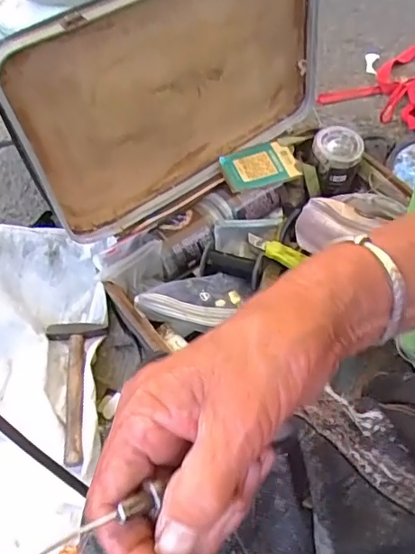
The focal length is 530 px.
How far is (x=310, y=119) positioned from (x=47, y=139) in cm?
52.0

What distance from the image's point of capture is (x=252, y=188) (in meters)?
0.893

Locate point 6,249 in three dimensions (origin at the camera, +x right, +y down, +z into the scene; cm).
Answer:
(-34.0, -4.7, 91.8)

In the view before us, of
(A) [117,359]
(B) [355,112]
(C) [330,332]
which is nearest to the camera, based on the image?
(C) [330,332]

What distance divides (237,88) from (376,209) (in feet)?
1.114

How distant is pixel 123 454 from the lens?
211 millimetres

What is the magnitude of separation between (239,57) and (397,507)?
80.2 cm

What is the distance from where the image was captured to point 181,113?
0.870 m

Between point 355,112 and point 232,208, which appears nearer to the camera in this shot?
point 232,208

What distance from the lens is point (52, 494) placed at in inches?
29.76

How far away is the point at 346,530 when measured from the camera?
0.276 metres

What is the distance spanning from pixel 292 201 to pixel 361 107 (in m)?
0.301

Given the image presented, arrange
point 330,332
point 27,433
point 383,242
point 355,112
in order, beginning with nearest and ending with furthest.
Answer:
1. point 330,332
2. point 383,242
3. point 27,433
4. point 355,112

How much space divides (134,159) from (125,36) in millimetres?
197

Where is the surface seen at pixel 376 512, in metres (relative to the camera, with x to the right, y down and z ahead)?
(0.089, 0.124, 0.285)

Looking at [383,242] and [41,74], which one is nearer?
[383,242]

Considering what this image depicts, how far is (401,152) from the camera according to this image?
0.936 m

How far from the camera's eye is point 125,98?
79.6cm

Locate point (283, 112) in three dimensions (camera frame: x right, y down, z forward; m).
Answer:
(0.142, -0.306, 0.976)

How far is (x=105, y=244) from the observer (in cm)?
92.5

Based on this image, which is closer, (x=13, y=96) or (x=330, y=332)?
(x=330, y=332)

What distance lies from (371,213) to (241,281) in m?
0.227

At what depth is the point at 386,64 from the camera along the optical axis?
111.7 centimetres
